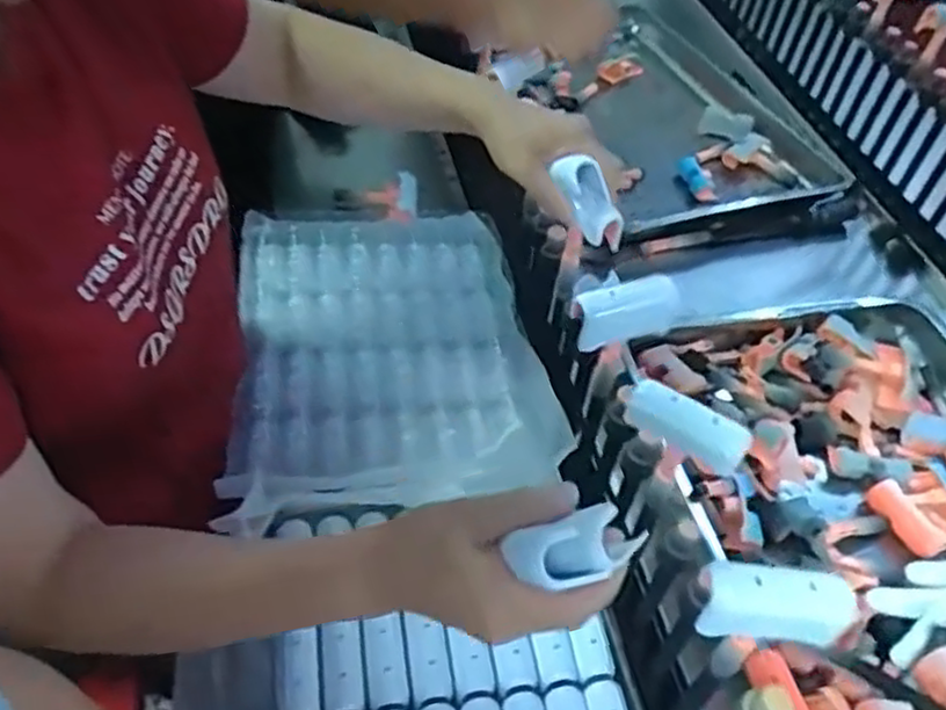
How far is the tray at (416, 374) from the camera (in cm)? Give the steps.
Endpoints: (229, 439), (573, 439)
True size ~ 33.9 cm
Apparent size = 573 - 229 = 344 px
Focal length ~ 800 px
Distance from the camera = focal length * true size / apparent size = 800 * 33.9 / 344 = 78.8 cm
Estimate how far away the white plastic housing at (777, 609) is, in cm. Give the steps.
Endpoints: (708, 599), (859, 614)
True size ~ 8.2 cm
Apparent size = sqrt((859 - 708)**2 + (614 - 599)**2) = 152 px
Distance from the camera = focal length * true size / apparent size = 800 * 8.2 / 152 = 43.2 cm
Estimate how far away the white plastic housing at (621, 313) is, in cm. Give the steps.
Endpoints: (581, 323), (681, 297)
True size ~ 7.5 cm
Apparent size = sqrt((681 - 581)**2 + (323 - 297)**2) = 103 px
Distance from the camera = focal length * true size / apparent size = 800 * 7.5 / 103 = 58.3 cm
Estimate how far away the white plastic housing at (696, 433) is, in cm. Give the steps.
Endpoints: (627, 390), (744, 458)
True size ~ 8.5 cm
Apparent size = sqrt((744 - 627)**2 + (458 - 390)**2) = 135 px
Distance from the camera = focal length * true size / apparent size = 800 * 8.5 / 135 = 50.4 cm
